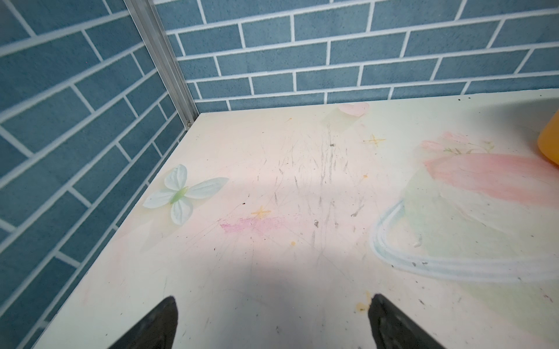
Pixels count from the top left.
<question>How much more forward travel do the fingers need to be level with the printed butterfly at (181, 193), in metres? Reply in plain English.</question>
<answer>Depth-wise, along the approach, the printed butterfly at (181, 193) lies in front of the fingers by 0.189 m.</answer>
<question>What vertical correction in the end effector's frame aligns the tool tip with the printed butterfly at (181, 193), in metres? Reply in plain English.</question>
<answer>The gripper's vertical error to the printed butterfly at (181, 193), expressed in its own frame, is 0.042 m down.</answer>
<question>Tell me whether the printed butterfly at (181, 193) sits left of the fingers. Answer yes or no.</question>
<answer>yes</answer>
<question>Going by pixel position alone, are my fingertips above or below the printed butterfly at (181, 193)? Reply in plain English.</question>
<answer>In the 2D image, the fingertips are below the printed butterfly at (181, 193).</answer>
